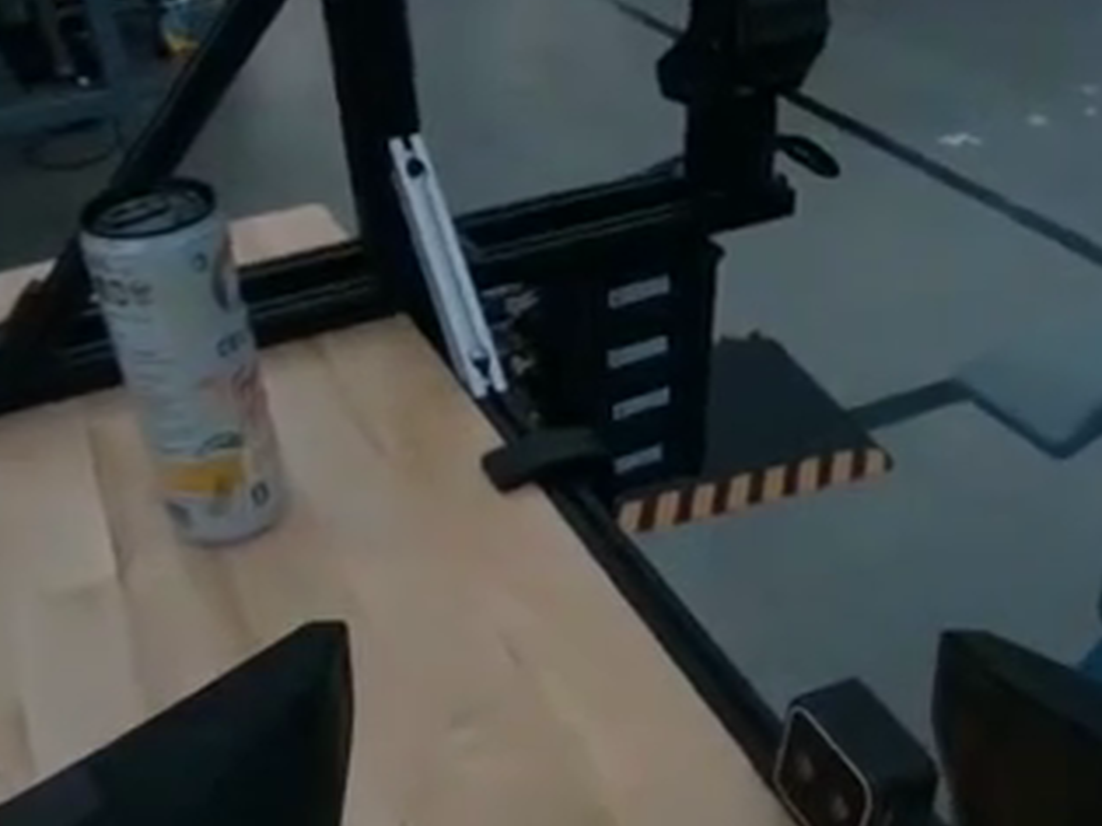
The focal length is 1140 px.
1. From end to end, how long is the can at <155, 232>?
15.7 cm.
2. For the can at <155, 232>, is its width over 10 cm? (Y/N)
N.
